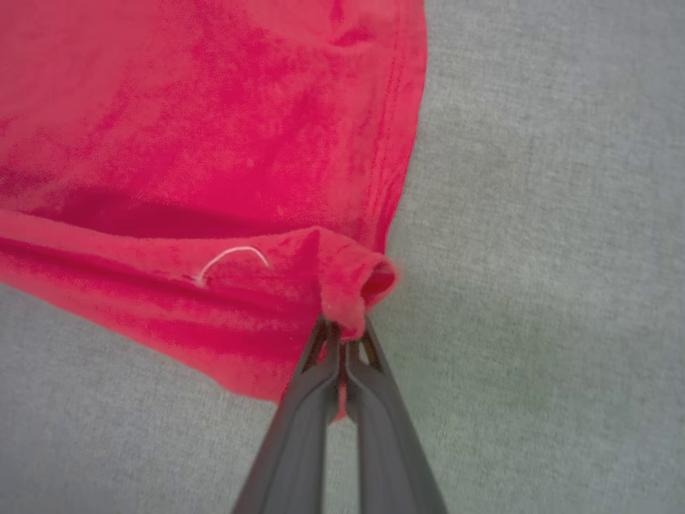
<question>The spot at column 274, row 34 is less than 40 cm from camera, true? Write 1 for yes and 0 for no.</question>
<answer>1</answer>
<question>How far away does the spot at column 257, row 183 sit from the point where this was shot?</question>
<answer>16.2 cm</answer>
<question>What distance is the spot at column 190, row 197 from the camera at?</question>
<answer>16.5 cm</answer>
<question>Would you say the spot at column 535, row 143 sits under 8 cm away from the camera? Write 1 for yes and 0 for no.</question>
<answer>0</answer>
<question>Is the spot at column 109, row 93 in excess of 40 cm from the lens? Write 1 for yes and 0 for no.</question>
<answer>0</answer>
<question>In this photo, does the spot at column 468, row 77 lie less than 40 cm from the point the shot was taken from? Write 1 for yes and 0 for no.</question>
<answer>1</answer>
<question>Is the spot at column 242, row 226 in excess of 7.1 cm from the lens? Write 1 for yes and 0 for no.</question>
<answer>1</answer>
